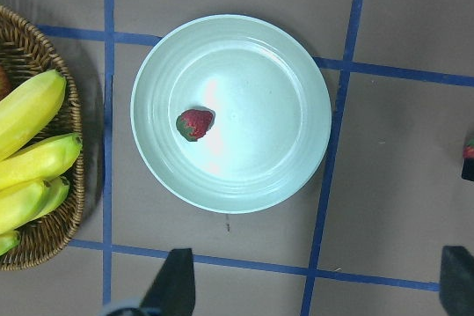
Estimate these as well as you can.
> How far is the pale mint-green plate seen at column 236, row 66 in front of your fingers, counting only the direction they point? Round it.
27 centimetres
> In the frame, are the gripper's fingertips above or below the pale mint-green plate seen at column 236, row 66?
below
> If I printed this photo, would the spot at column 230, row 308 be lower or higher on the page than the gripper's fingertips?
lower
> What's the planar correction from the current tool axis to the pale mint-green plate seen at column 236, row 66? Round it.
left by 7 centimetres / up by 7 centimetres
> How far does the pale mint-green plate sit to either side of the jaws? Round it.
left by 7 centimetres
